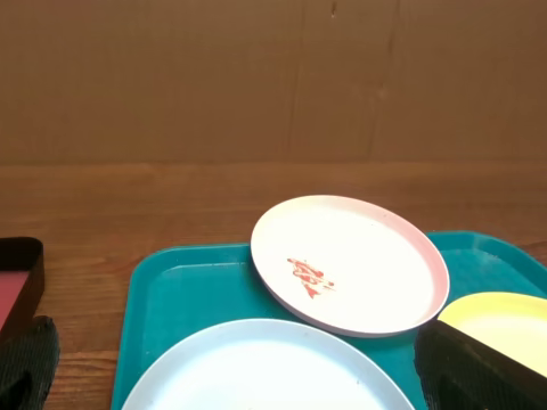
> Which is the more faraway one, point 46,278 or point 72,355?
Point 46,278.
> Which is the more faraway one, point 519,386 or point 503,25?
Point 503,25.
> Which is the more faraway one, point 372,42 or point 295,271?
Point 372,42.
